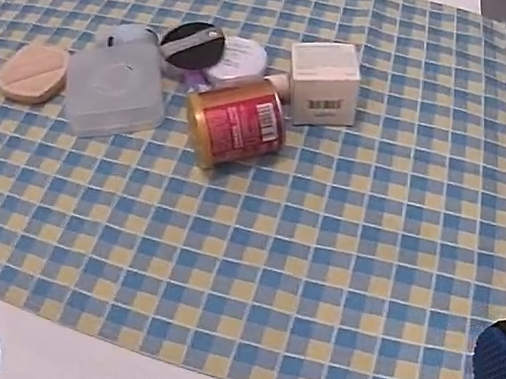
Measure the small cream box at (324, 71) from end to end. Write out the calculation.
Real span ≈ 6.3 cm
Endpoints: (323, 123), (326, 42)
Span in pixels = √((326 - 323)² + (123 - 42)²) = 81 px
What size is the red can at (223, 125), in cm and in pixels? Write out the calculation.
Real span ≈ 6.7 cm
Endpoints: (190, 132), (283, 113)
Span in pixels = √((283 - 190)² + (132 - 113)²) = 95 px
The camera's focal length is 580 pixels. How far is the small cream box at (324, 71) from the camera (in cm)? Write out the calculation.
Depth = focal length · real span / span in pixels = 580 · 6.3 / 81 = 45.1 cm
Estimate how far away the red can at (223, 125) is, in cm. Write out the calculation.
Depth = focal length · real span / span in pixels = 580 · 6.7 / 95 = 40.9 cm
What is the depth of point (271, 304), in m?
0.365
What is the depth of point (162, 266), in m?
0.384
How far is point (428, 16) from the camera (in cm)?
54.7
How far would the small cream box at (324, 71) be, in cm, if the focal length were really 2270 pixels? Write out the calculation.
Depth = focal length · real span / span in pixels = 2270 · 6.3 / 81 = 176.6 cm
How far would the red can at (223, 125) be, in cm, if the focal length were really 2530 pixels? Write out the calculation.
Depth = focal length · real span / span in pixels = 2530 · 6.7 / 95 = 178.4 cm
